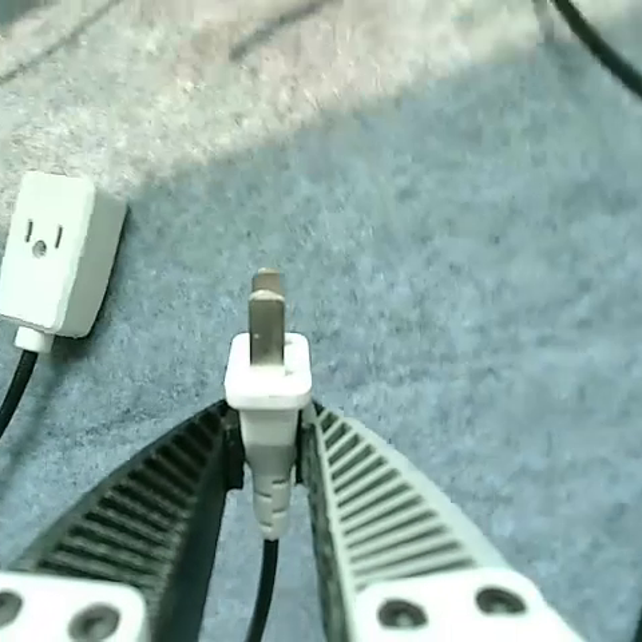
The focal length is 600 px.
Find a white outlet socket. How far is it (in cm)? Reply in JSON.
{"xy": [60, 253], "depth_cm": 19.0}
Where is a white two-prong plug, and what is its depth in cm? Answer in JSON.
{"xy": [268, 383], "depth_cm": 11.1}
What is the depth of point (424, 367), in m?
0.168
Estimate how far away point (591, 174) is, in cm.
15.9
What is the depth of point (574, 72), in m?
0.162
